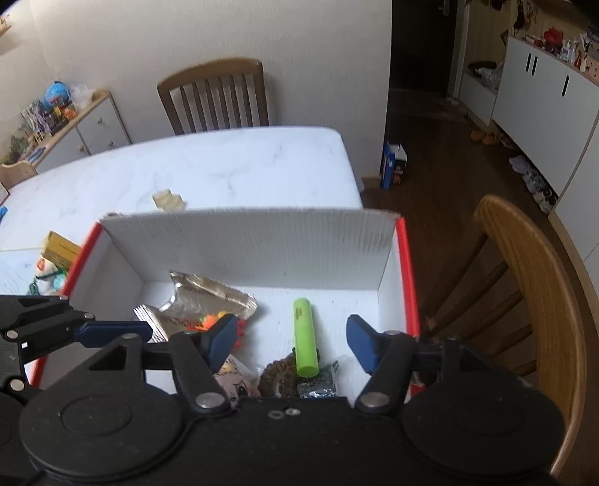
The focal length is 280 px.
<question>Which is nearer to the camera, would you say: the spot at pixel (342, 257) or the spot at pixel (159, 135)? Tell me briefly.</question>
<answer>The spot at pixel (342, 257) is closer to the camera.</answer>
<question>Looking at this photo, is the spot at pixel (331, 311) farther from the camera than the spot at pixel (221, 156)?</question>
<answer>No.</answer>
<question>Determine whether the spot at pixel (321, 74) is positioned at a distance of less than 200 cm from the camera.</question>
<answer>Yes.</answer>
